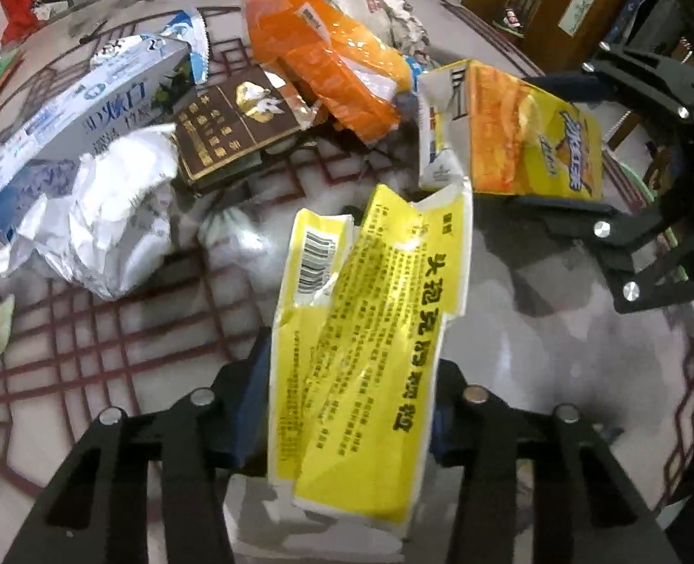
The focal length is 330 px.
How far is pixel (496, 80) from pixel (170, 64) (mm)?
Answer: Around 165 millimeters, point to point.
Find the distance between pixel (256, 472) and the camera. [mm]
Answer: About 107 millimeters from the camera.
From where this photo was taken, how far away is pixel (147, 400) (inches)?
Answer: Depth: 4.4 inches.
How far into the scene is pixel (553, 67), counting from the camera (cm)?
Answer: 155.7 centimeters, roughly.
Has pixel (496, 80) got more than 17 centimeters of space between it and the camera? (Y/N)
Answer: N
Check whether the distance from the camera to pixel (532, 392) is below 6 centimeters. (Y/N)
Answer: N
